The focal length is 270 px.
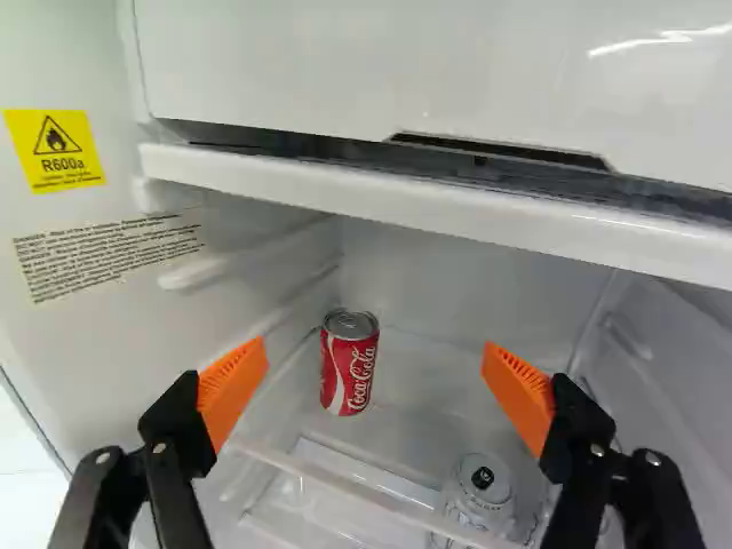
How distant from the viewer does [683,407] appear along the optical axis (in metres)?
0.223

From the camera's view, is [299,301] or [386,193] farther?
[299,301]

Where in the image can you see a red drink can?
[349,378]

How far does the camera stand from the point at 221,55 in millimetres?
111

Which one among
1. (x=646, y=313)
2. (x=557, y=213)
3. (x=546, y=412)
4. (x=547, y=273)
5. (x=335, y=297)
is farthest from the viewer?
(x=335, y=297)

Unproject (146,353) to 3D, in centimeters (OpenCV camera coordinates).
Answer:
(-15.1, 4.4, 17.7)

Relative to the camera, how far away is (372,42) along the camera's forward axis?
0.093 m

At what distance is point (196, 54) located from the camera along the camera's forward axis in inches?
4.46

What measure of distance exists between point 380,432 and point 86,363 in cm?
39.4

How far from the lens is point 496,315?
39.9cm

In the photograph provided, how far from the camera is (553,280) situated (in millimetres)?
359

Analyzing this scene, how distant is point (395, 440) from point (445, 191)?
1.427 feet

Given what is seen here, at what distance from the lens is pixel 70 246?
127 millimetres

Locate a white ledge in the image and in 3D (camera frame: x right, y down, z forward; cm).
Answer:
[458, 212], at (3.1, -2.9, 10.6)

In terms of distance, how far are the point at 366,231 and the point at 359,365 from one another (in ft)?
0.711

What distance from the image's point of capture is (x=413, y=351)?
1.511 feet

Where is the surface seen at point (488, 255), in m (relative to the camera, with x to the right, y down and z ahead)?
(0.152, -0.042, 0.373)

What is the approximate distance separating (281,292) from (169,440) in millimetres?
212

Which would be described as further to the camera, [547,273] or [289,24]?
[547,273]
